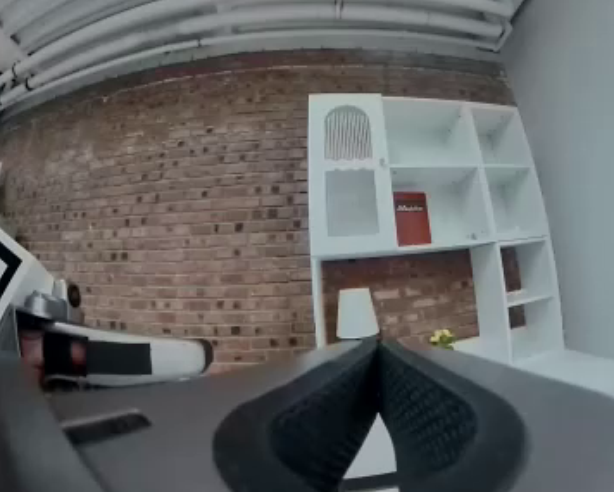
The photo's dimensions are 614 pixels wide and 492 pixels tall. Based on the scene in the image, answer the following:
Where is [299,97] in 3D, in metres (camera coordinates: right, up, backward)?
(-0.079, 0.839, -1.380)

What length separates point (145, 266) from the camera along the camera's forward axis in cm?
134.8

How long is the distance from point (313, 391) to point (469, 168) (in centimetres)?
113.3

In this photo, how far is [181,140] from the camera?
1.426m

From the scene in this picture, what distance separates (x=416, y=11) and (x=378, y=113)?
0.840 m

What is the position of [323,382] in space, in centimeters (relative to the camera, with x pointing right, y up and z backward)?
(0.4, -4.6, -8.6)

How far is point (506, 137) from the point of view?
0.996m

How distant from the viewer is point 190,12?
1.258 meters

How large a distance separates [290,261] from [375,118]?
0.746 m

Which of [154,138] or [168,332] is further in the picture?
[154,138]

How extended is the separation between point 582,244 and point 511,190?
1.548ft

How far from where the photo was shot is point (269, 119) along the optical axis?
1.381m

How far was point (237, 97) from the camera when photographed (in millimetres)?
1431

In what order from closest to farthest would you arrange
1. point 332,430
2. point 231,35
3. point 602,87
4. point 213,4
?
point 332,430, point 602,87, point 213,4, point 231,35

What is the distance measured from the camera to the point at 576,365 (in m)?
0.600

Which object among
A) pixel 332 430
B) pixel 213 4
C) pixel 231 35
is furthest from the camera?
pixel 231 35

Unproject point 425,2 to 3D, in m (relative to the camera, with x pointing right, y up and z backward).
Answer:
(0.605, 1.438, -1.041)

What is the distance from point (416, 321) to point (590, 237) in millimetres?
968

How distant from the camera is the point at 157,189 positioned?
1.399 m

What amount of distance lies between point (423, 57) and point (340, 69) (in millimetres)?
585

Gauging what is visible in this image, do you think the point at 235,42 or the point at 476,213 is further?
the point at 235,42

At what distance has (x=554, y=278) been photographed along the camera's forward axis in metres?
0.795
